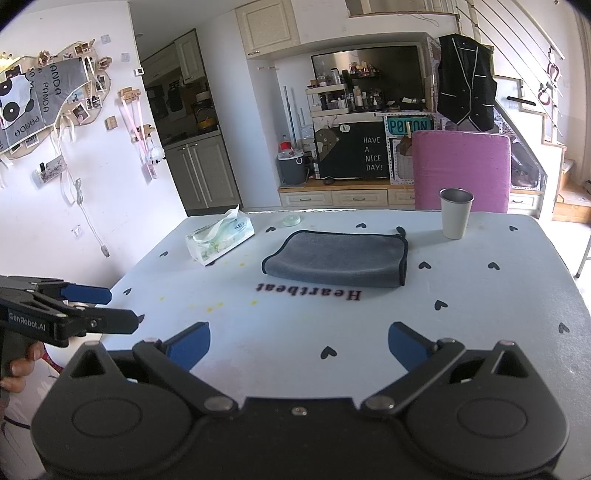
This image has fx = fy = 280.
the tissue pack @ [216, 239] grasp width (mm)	89
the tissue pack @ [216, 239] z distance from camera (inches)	27
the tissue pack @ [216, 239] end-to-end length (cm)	19
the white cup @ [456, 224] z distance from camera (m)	0.56
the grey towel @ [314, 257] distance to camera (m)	0.62
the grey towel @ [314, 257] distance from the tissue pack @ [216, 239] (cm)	27
